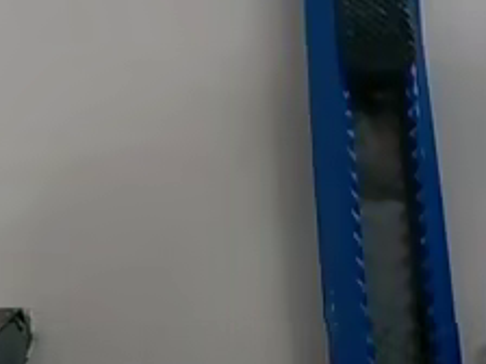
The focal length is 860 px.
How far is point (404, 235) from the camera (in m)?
0.10
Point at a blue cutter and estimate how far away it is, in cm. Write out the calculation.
Location: (385, 254)
Endpoints: (318, 250), (444, 238)
Apparent size = sqrt((444 - 318)**2 + (250 - 238)**2) = 127 px
Physical size ~ 1.4 cm
Distance = focal length * physical size / apparent size = 860 * 1.4 / 127 = 9.5 cm
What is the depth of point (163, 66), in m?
0.11
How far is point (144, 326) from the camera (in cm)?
10.0
